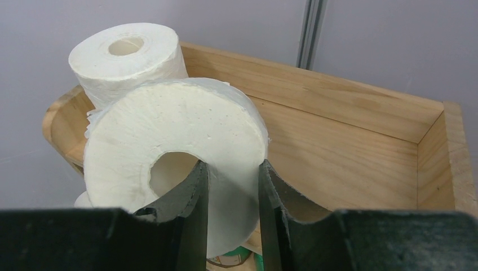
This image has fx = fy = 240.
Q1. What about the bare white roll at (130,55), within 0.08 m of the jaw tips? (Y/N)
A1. N

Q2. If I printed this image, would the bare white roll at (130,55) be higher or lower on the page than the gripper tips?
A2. higher

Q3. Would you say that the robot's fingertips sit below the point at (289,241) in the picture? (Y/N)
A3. N

